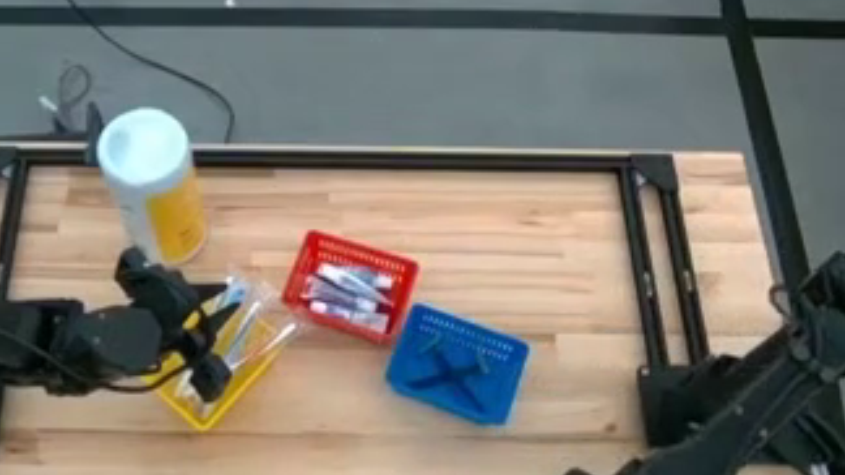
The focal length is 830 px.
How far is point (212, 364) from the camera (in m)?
0.833
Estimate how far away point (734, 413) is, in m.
0.628
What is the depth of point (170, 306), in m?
0.802
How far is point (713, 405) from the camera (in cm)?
89.0
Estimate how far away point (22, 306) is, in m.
0.774
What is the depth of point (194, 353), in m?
0.862
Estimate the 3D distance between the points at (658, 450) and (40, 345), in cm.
53.9
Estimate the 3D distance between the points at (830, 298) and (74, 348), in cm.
62.8
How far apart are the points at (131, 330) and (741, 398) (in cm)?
50.1
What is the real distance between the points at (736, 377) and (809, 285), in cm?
20.7
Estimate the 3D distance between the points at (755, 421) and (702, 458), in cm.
4.7
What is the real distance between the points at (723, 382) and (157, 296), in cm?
59.5
